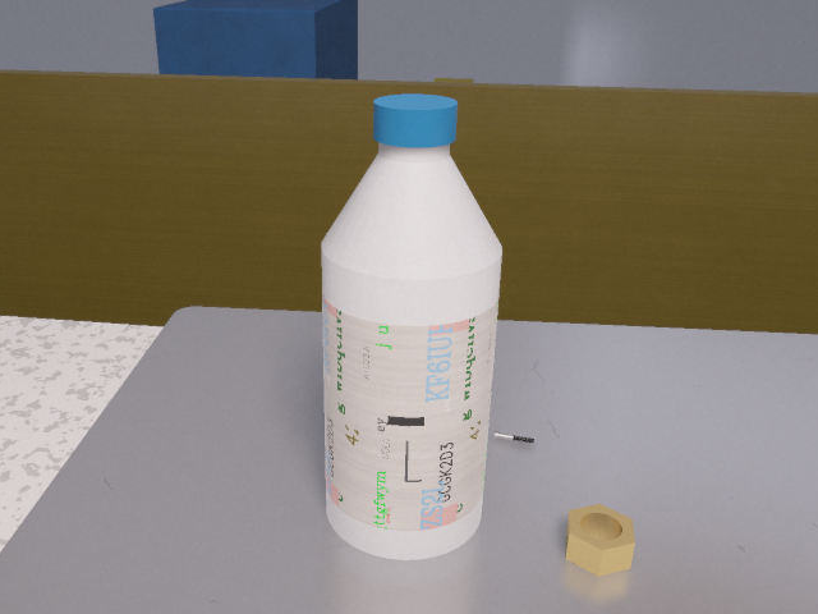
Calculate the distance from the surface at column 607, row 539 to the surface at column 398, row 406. 11.6 centimetres
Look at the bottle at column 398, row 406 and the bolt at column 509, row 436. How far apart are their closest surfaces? 3.6 centimetres
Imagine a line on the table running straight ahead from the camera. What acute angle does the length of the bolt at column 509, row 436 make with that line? 78 degrees
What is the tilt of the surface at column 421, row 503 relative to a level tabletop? 90 degrees
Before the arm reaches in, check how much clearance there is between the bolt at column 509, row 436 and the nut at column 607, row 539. 6.4 centimetres
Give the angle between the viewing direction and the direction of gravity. 65 degrees
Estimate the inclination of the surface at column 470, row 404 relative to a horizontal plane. 90 degrees
